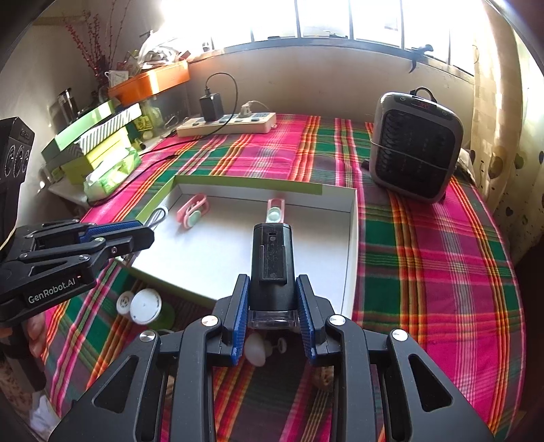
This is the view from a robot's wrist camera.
closest to cam between point column 393, row 219 and point column 290, row 49?

point column 393, row 219

closest to cam between the grey heater at pixel column 417, row 156 and point column 126, row 211?

the grey heater at pixel column 417, row 156

closest to cam between point column 395, row 335 and point column 374, row 292?

point column 395, row 335

closest to cam between point column 425, row 320 and point column 399, row 109?

point column 425, row 320

Calculate the distance from point column 393, row 219 to the grey heater at pixel column 417, row 156. In centimetres, please.

around 8.3 cm

Point column 126, row 211 and point column 399, row 109: distance? In centimetres, please.

around 41.6 cm

